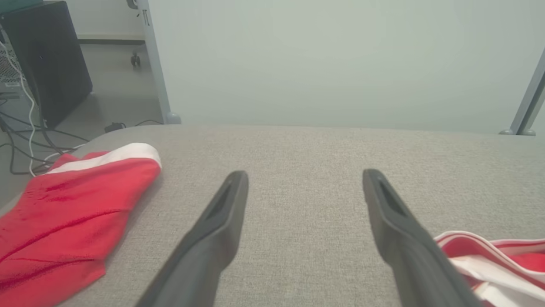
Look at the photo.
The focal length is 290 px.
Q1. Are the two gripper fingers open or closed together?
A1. Open, with a gap between them

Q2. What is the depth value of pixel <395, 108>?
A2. About 75.7 cm

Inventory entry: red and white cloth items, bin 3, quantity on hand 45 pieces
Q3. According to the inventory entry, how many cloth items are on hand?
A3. 45 pieces

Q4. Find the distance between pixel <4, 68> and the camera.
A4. About 118.3 cm

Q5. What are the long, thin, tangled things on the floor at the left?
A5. They are cables.

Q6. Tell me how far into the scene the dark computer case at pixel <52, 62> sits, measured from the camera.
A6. About 137.4 cm

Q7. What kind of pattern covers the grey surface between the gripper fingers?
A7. A fine speckled pattern

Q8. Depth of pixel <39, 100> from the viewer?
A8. About 128.3 cm

